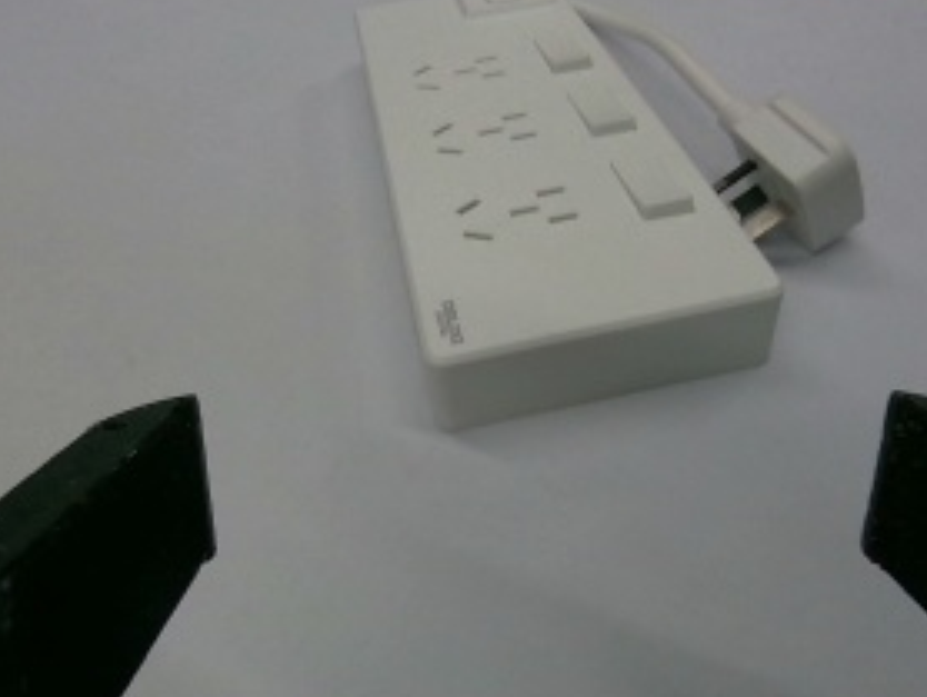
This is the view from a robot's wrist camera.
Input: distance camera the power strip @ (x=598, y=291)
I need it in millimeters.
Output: I'd say 173 mm.
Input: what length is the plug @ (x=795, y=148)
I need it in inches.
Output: Maybe 1.6 in.
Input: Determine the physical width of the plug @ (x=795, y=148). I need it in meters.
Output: 0.023 m
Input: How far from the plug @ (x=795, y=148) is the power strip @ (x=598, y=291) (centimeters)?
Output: Just about 7.0 cm.
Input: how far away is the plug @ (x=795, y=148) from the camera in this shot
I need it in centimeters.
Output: Looks like 18.9 cm.
